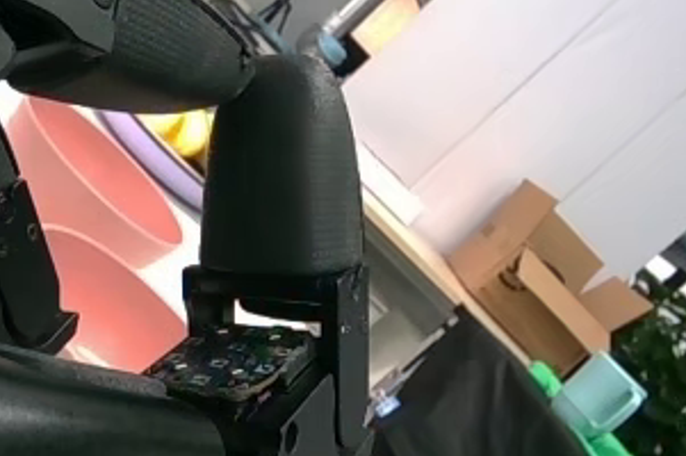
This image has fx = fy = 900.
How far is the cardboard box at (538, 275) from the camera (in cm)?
205.5
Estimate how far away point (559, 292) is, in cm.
203.2
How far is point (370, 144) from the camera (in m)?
2.139
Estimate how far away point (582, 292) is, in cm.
223.9
